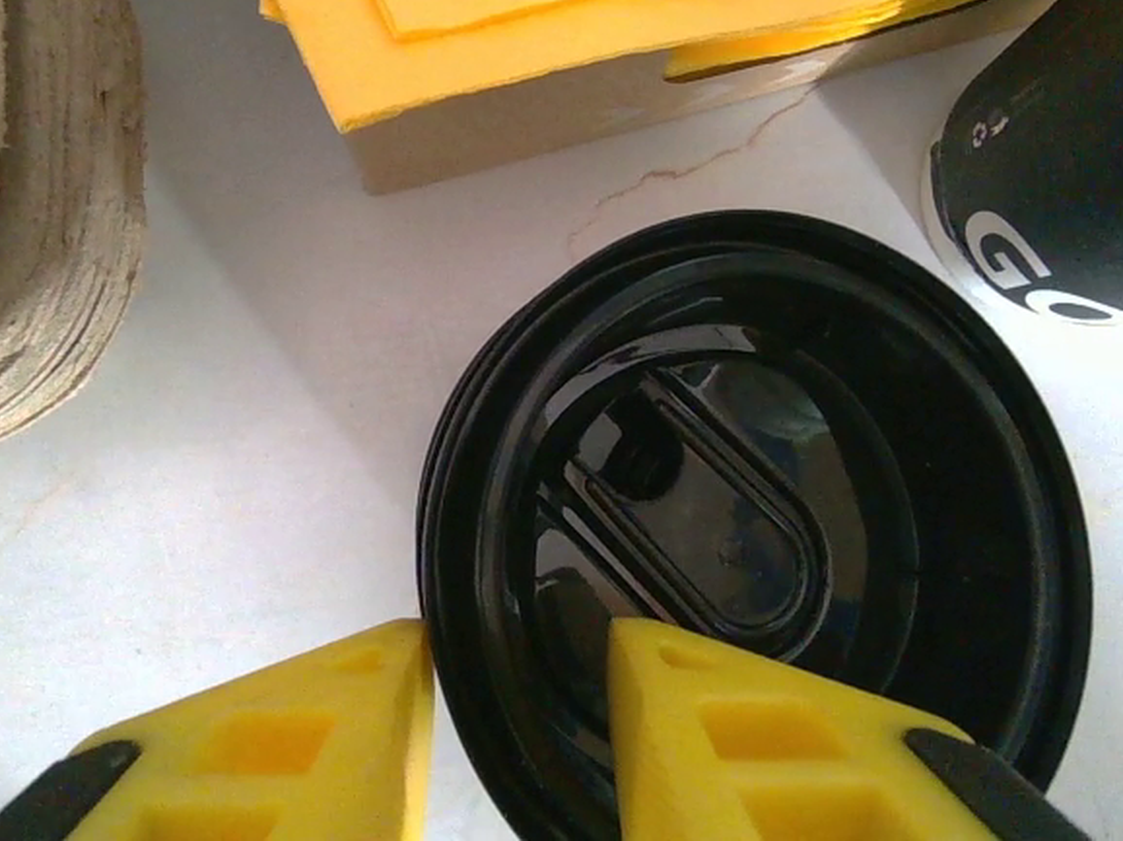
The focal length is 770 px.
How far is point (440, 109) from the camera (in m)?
0.137
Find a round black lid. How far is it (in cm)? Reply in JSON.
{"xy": [748, 434], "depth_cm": 11.9}
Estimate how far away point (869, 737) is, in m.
0.063
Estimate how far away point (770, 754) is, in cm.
7.1
